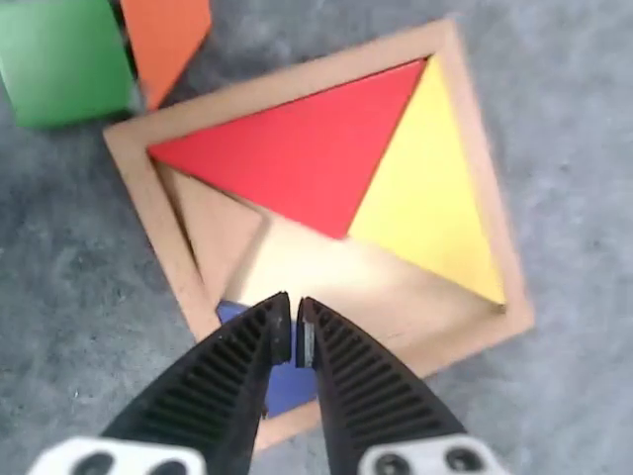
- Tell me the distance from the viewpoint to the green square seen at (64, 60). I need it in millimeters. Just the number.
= 127
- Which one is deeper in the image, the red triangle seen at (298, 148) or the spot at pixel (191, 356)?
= red triangle seen at (298, 148)
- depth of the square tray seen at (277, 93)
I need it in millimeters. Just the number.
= 145
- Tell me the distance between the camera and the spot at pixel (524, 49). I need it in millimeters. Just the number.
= 170
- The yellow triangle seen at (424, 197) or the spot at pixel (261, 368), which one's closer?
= spot at pixel (261, 368)
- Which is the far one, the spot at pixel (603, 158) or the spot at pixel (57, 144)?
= spot at pixel (603, 158)
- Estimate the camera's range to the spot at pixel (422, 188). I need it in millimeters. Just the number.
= 159
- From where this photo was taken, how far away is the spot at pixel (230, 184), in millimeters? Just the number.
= 145
